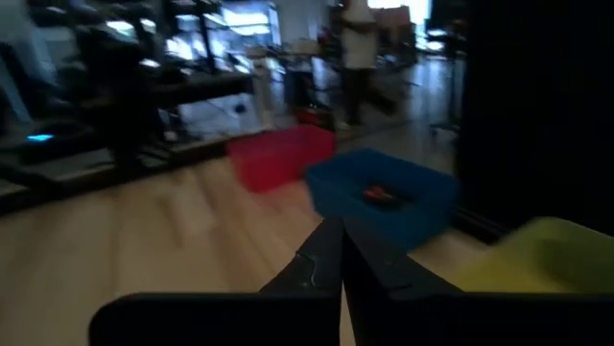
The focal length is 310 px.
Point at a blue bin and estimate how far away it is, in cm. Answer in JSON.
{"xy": [340, 177], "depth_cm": 49.3}
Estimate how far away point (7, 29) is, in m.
3.004
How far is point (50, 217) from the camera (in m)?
0.551
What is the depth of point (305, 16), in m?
4.409
